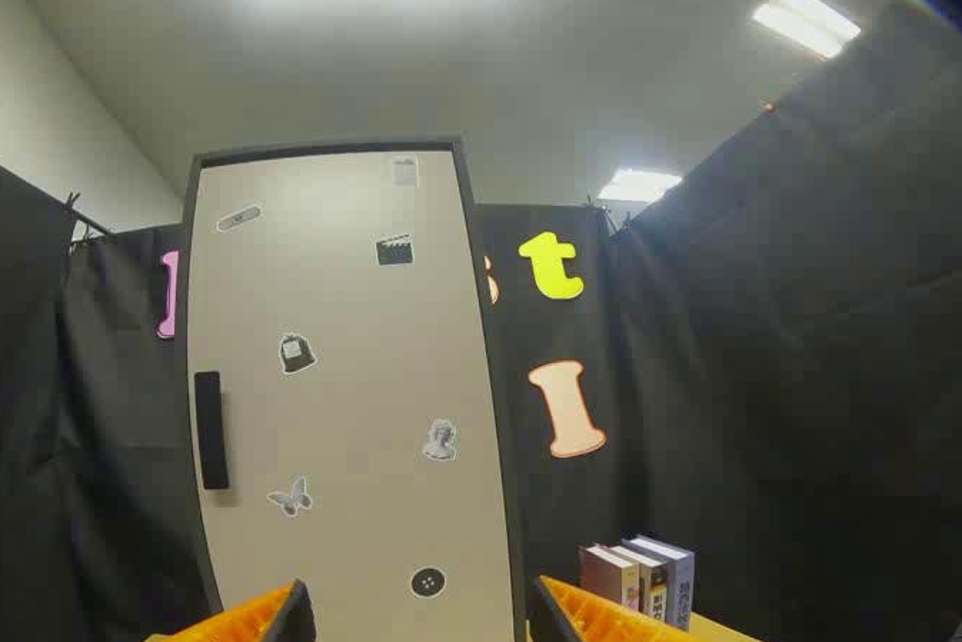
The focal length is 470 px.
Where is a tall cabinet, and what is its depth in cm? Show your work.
Position in the image: (343, 428)
Edges: (192, 431), (494, 406)
Span in the image = sqrt((494 - 192)^2 + (431 - 406)^2) = 303 px
Physical span: about 33.3 cm
Depth = focal length * physical span / span in the image = 470 * 33.3 / 303 = 51.7 cm
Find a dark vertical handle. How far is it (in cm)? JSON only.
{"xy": [210, 431], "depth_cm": 46.0}
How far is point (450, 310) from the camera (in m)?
0.526
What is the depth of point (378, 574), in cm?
48.0
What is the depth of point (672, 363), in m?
1.078
